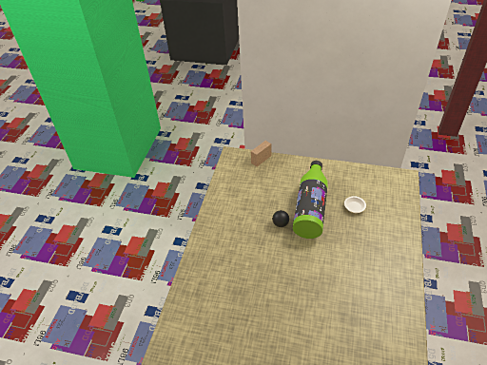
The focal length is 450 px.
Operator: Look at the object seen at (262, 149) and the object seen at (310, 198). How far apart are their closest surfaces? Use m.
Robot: 0.119
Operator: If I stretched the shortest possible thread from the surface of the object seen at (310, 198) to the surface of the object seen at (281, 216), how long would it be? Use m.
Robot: 0.012
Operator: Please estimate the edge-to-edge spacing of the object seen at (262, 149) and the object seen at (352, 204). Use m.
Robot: 0.243
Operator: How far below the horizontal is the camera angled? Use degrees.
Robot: 47
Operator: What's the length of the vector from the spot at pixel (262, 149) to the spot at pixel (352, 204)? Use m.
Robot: 0.268
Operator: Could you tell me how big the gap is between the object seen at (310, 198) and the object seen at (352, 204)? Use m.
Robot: 0.047
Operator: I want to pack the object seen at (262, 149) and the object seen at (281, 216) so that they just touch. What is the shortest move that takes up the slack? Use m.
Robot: 0.179
